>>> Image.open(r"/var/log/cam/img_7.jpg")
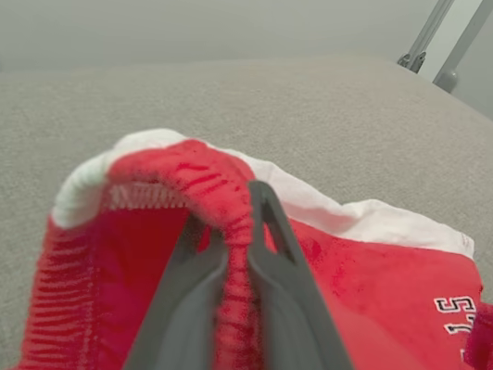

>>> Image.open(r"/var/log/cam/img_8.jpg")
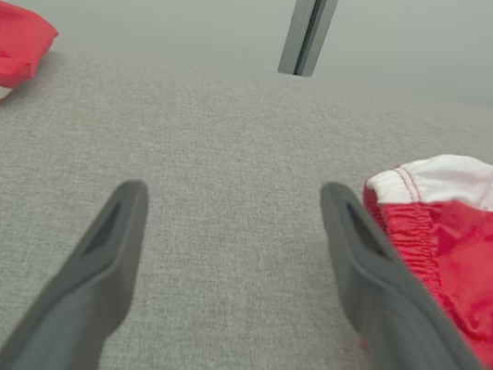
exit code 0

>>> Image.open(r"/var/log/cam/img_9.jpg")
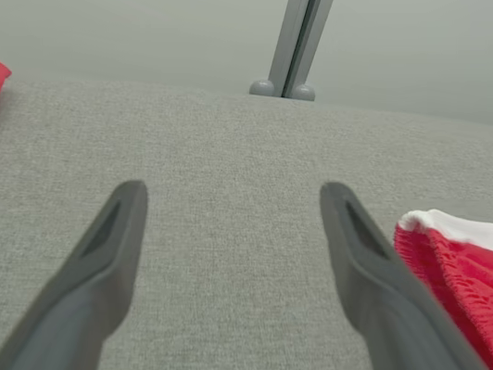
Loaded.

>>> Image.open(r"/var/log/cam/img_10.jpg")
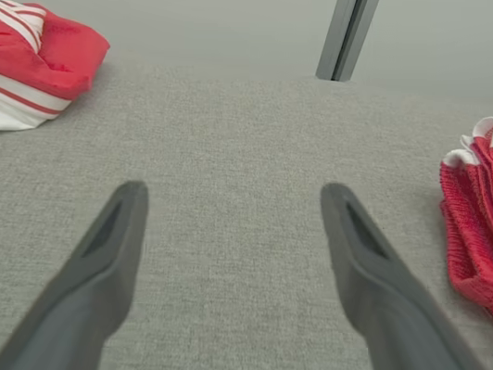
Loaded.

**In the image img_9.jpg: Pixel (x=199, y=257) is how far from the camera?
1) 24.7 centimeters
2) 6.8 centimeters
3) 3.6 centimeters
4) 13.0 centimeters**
1

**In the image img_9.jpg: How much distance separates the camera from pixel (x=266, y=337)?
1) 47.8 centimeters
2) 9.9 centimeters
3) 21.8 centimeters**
3

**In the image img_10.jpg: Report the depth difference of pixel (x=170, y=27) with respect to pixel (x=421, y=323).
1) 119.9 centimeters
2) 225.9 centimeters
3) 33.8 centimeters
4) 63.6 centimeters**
4

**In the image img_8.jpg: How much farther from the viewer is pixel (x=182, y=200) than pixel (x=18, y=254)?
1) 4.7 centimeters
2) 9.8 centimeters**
1

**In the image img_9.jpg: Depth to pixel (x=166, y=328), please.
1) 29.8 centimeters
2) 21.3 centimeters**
2

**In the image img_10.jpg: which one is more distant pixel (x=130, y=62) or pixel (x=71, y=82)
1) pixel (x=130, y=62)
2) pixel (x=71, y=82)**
1

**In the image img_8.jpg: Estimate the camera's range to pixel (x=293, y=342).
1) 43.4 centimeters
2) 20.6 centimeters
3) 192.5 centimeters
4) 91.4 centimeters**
2

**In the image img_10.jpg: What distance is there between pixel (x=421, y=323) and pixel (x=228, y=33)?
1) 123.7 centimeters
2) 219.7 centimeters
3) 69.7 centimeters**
3

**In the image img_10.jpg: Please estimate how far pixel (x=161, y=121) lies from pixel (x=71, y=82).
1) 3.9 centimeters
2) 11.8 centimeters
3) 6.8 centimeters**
3

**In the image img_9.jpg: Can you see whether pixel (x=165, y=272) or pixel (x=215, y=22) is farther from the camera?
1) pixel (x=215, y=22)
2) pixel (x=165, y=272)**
1

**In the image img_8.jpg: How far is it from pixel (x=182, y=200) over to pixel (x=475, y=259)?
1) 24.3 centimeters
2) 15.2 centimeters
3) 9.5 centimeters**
2

